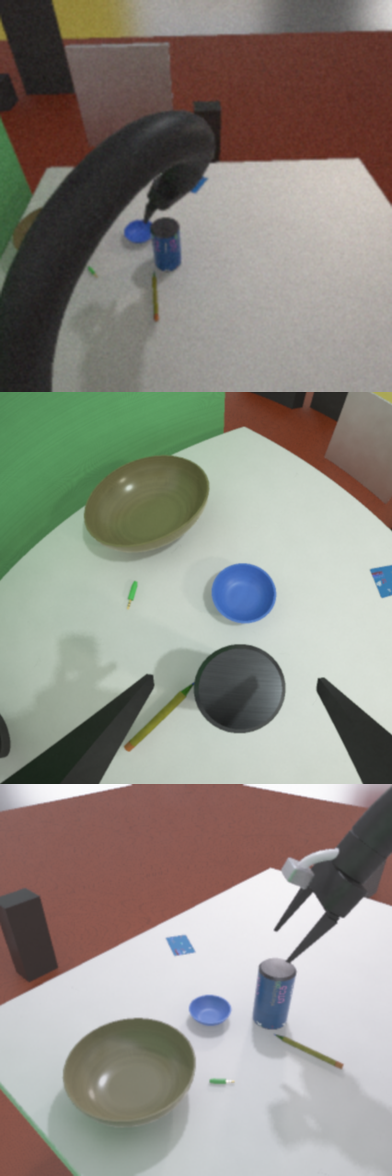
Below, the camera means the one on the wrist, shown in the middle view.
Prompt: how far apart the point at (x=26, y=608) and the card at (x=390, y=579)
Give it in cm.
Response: 62.6 centimeters

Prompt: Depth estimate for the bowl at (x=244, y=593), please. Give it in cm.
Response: 29.7 centimeters

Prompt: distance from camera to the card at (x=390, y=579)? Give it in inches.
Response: 11.1 inches

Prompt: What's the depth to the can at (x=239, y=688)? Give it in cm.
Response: 14.4 centimeters

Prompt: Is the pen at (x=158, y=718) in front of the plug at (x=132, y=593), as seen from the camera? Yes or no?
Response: yes

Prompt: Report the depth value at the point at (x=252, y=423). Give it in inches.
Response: 67.5 inches

